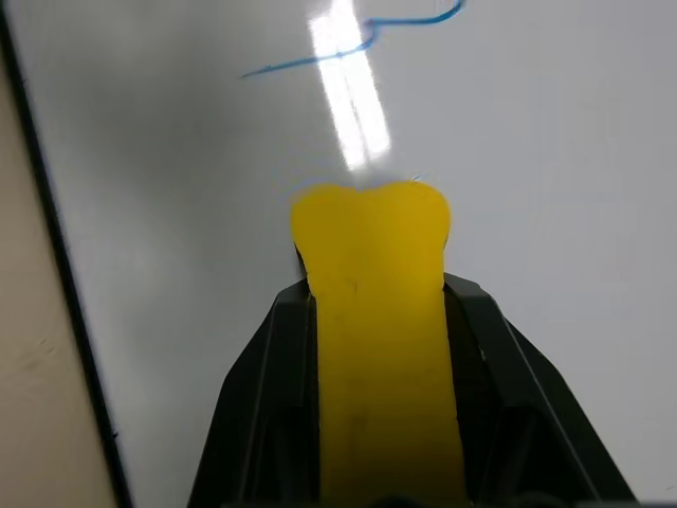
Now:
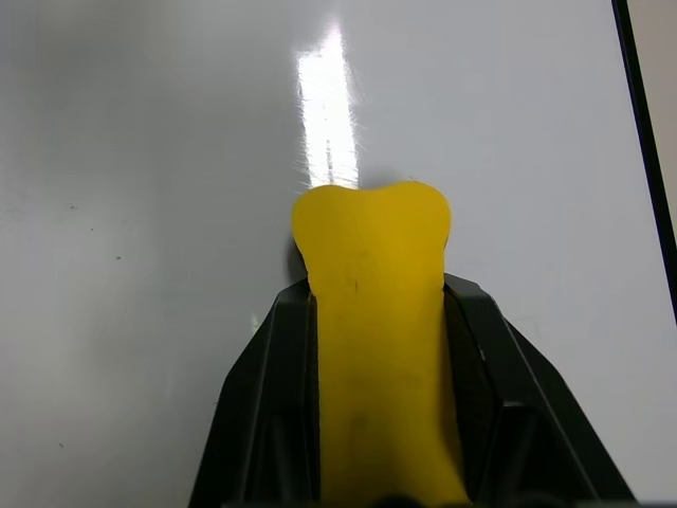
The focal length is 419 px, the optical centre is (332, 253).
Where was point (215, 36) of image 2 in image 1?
out of view
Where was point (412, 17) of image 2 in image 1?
out of view
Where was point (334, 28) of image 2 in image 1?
out of view
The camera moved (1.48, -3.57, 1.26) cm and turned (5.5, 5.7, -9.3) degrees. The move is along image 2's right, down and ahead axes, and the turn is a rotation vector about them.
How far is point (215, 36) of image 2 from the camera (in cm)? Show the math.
Match in image 1: out of view, so can't triangulate
Depth ≈ 11.1 cm
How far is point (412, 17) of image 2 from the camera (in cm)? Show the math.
Match in image 1: out of view, so can't triangulate
Depth ≈ 12.0 cm
